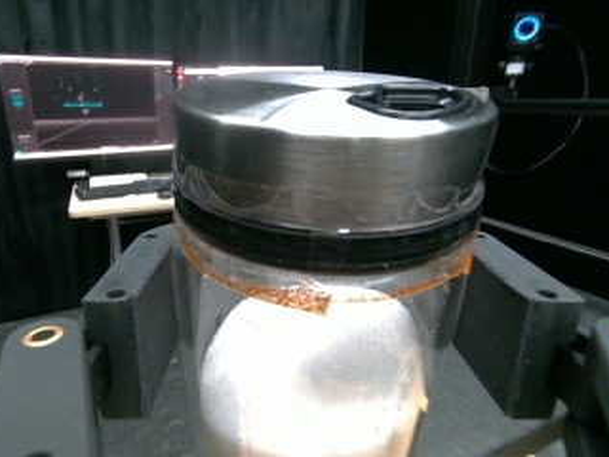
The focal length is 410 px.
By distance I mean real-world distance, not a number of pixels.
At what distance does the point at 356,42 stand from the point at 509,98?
3.692 ft

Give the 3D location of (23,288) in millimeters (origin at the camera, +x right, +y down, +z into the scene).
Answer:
(-1292, 277, 1786)

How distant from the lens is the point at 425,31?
156.7 centimetres

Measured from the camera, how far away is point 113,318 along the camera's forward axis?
0.068 m

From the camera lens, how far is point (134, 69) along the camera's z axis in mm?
1699

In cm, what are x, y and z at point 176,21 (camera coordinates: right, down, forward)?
(-59.6, -95.7, 186.3)

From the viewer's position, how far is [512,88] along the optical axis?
49.14 inches

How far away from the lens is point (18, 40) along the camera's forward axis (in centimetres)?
158.4

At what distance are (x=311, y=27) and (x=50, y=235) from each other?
162.0 cm

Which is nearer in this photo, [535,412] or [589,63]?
[535,412]

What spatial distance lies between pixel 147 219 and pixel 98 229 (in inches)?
10.60

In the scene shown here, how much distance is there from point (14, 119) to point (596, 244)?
1.948 m

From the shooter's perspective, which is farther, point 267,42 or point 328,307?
point 267,42

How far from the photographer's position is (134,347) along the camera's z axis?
0.069m

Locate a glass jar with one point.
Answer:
[322,286]

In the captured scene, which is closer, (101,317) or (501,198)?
(101,317)

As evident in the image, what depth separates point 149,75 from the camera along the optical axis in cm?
173.6

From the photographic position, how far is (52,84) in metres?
1.530
